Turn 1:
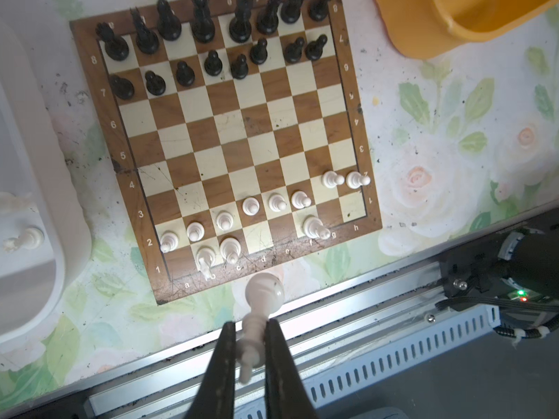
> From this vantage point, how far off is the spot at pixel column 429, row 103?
281 millimetres
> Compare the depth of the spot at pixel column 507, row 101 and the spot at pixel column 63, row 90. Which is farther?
The spot at pixel column 507, row 101
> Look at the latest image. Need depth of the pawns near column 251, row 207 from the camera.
219 millimetres
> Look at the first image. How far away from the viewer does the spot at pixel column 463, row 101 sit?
292 millimetres
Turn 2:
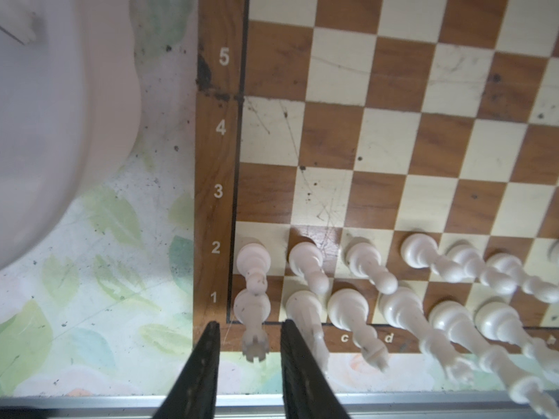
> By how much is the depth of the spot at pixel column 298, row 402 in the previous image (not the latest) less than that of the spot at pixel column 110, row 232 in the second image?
52 millimetres
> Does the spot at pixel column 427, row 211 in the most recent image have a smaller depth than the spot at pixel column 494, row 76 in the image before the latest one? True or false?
True
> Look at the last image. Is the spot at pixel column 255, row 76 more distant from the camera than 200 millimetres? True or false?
False
